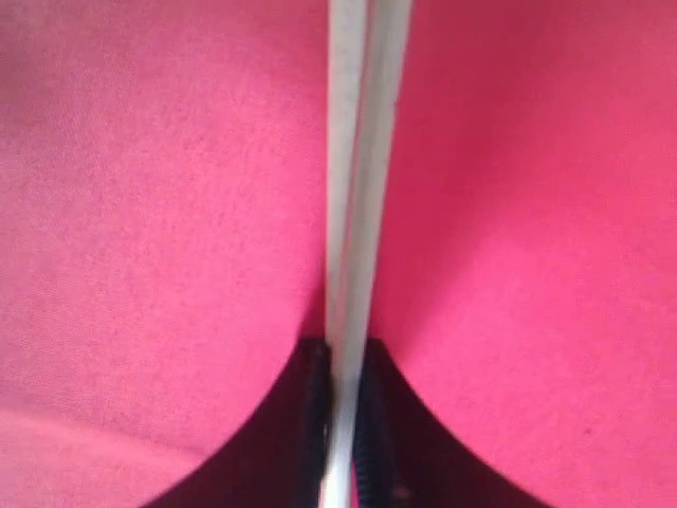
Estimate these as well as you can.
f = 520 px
1. The spot at (65,22) is how far from the camera? I need it in centimetres. Tell me briefly.
It's roughly 9 cm from the lens.
2. What's the camera-distance offset of the spot at (625,435) beyond the spot at (332,343)? I need it in centimetres. Tell me briefly.
2 cm, approximately.
3. At what distance from the camera does the spot at (367,340) appear? I need it in centimetres. Tell me briefly.
The depth is 11 cm.
4. How far from the camera would you say the spot at (377,120) is? I need it in centimetres. Tell me briefly.
10 cm.
5. Please tell me the depth of the spot at (534,16) as seen from the camera. I need it in centimetres. Tell me briefly.
Somewhere near 10 cm.
